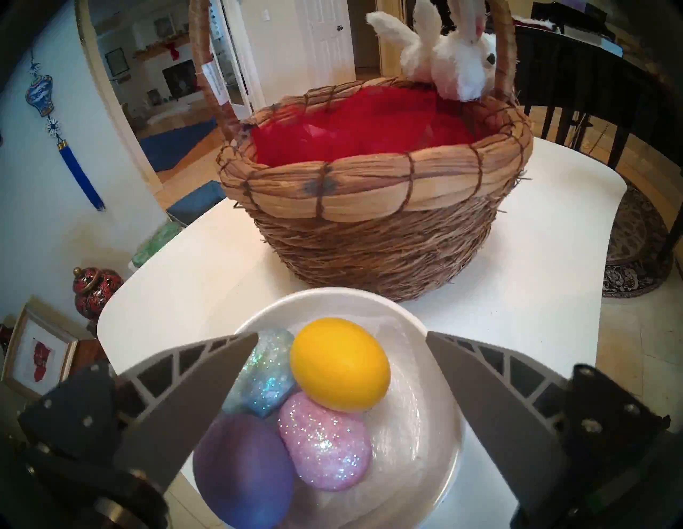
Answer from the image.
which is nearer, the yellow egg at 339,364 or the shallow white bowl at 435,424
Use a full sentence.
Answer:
Of the yellow egg at 339,364 and the shallow white bowl at 435,424, the shallower in depth is the yellow egg.
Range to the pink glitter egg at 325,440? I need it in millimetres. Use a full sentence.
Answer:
From the lens, the pink glitter egg at 325,440 is about 108 mm away.
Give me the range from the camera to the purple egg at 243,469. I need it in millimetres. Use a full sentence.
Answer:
The camera is separated from the purple egg at 243,469 by 88 mm.
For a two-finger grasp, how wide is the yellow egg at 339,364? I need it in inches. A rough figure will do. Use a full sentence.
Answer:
The yellow egg at 339,364 is roughly 2 in across.
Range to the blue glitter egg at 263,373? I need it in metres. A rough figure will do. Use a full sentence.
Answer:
The blue glitter egg at 263,373 appears at a camera distance of 0.13 m.
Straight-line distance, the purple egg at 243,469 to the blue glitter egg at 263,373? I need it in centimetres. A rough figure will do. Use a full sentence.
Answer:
Going straight from the purple egg at 243,469 to the blue glitter egg at 263,373 covers 5 cm.
